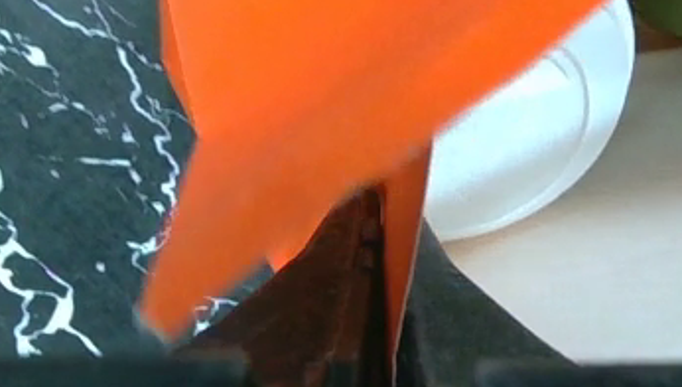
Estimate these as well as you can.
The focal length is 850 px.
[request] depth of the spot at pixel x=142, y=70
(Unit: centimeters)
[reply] Depth: 30.8 centimeters.
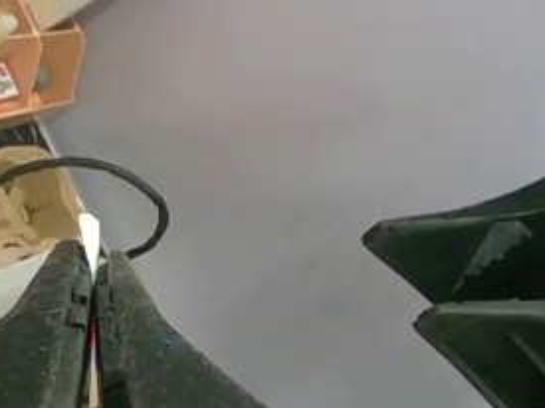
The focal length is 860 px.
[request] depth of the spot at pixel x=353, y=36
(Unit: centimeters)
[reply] Depth: 83.2 centimeters.
